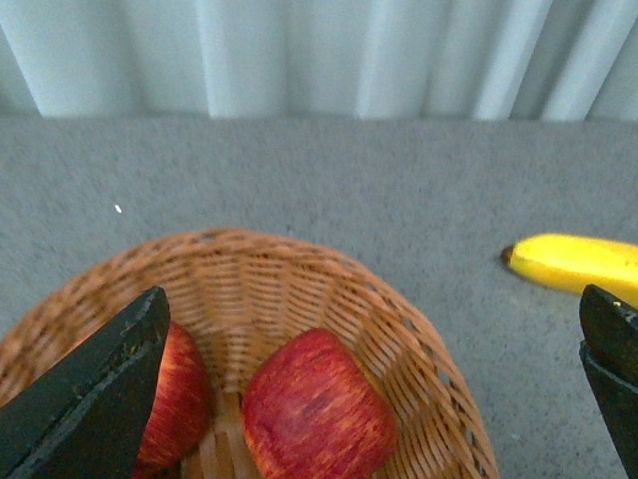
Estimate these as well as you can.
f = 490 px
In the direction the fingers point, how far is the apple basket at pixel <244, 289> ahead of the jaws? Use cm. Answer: 14.0 centimetres.
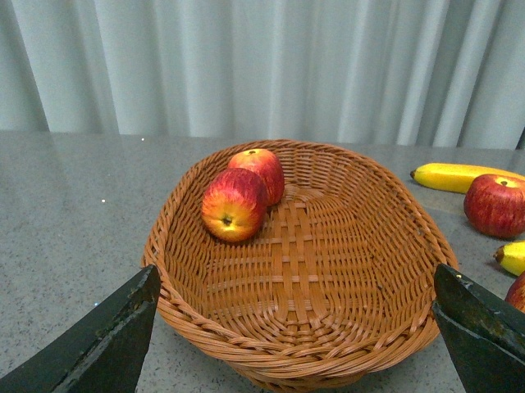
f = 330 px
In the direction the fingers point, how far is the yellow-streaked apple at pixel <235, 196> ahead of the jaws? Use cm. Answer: 19.3 centimetres.
